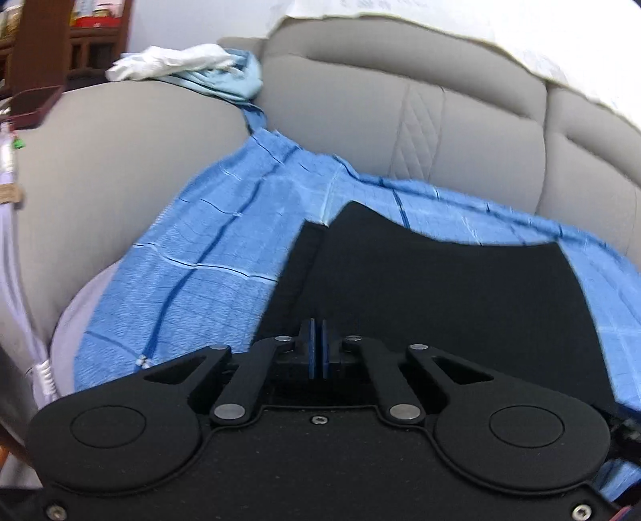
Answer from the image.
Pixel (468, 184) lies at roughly 0.543 meters from the camera.
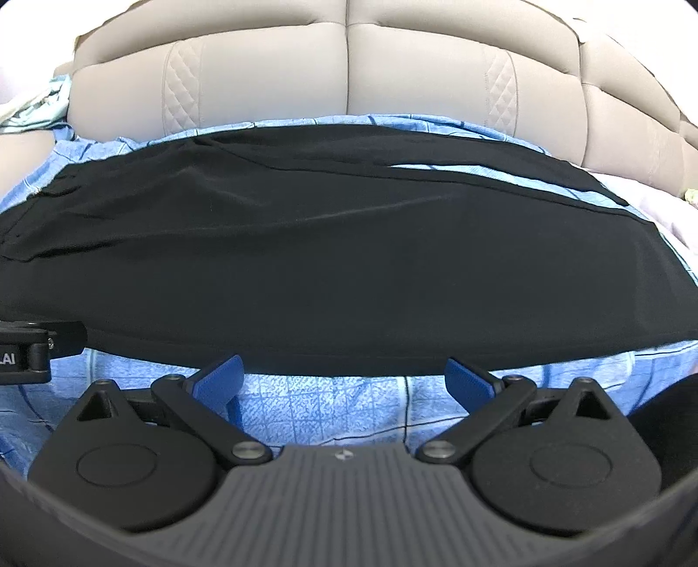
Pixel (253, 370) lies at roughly 0.181 meters from the camera.
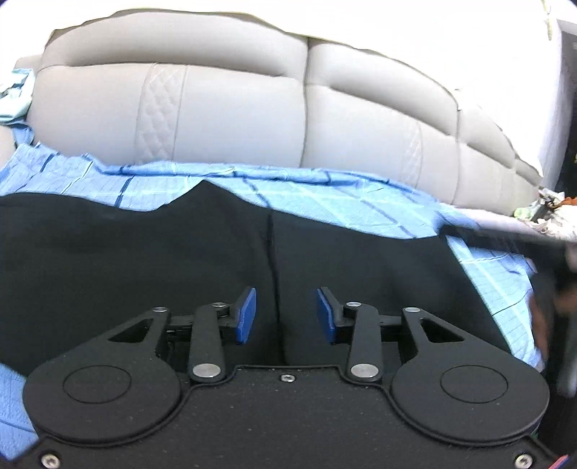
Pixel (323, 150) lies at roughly 0.625 meters from the camera.
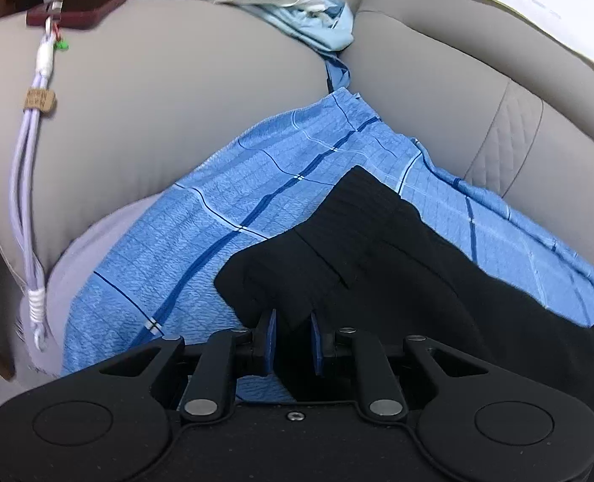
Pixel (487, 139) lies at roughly 0.452 meters from the camera.
